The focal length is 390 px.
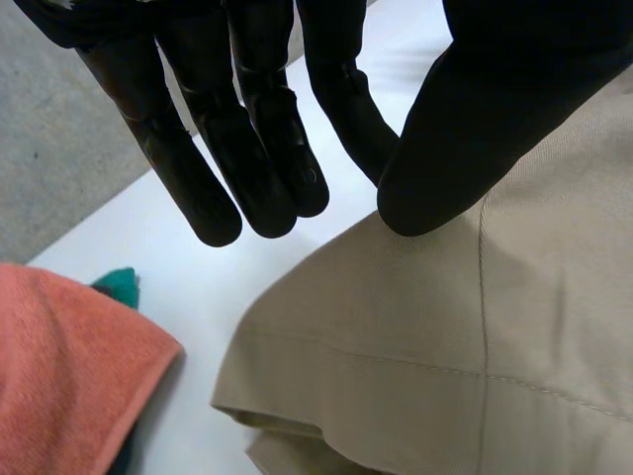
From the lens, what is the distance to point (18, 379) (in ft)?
0.660

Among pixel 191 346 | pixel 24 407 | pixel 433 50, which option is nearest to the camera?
pixel 24 407

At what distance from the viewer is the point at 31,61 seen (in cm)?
46.0

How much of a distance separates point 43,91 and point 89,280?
0.256 m

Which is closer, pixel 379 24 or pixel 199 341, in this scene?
pixel 199 341

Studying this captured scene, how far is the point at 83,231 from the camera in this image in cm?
52.4

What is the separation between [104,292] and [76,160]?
29.5cm

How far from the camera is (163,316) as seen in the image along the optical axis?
315mm

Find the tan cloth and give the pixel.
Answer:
(446, 345)

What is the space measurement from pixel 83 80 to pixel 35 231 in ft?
0.696

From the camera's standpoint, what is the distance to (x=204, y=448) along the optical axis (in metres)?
0.221

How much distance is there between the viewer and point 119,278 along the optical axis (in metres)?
0.338

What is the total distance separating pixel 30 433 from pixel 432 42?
53.2 cm

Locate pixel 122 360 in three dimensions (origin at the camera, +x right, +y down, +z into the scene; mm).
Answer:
(-120, 74, 237)

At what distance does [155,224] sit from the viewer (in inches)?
17.29

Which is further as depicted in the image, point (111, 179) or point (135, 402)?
point (111, 179)

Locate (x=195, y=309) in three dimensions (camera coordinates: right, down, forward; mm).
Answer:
(-96, 54, 306)

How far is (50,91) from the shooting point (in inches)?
18.92
